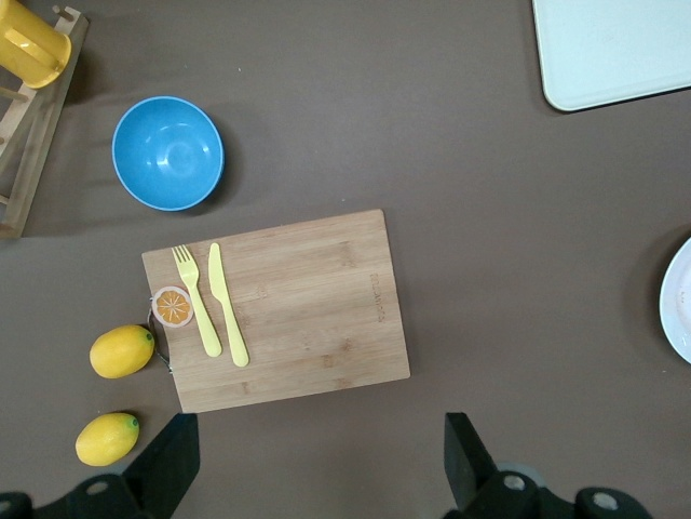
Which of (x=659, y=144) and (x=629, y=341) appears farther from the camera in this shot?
(x=629, y=341)

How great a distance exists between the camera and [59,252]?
57.6cm

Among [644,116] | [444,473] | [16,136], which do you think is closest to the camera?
[16,136]

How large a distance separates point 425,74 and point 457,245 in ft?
0.748

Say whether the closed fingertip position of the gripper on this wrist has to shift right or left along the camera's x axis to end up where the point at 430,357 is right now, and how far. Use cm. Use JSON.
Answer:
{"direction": "right", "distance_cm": 12.6}

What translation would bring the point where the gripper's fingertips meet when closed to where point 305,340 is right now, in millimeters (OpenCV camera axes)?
(-51, 43, 417)

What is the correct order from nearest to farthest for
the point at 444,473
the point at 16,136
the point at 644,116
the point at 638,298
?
1. the point at 16,136
2. the point at 644,116
3. the point at 638,298
4. the point at 444,473

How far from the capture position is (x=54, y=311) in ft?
1.931

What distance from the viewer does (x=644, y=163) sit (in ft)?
1.808

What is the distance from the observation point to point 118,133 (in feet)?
1.644

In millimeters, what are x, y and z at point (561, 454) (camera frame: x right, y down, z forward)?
(315, 281, 613)

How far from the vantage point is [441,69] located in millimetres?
538

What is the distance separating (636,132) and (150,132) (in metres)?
0.630

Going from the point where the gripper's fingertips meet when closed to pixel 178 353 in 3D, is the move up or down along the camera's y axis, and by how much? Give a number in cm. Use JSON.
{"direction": "down", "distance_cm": 6.2}

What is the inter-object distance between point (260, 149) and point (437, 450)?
49.6cm

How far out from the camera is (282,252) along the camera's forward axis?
0.563m

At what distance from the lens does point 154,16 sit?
1.742 ft

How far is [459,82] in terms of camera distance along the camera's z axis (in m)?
0.539

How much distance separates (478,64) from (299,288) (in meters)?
0.374

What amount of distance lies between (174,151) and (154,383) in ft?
1.079

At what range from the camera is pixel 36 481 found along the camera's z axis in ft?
2.063

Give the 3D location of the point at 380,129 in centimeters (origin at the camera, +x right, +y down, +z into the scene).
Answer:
(4.2, -17.7, 54.9)

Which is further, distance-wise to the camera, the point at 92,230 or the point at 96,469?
the point at 96,469

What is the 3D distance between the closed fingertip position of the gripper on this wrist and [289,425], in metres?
0.485

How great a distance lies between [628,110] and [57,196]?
2.527 feet

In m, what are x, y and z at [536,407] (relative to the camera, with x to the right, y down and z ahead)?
(0.271, 0.207, 0.602)

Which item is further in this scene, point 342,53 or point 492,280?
point 492,280
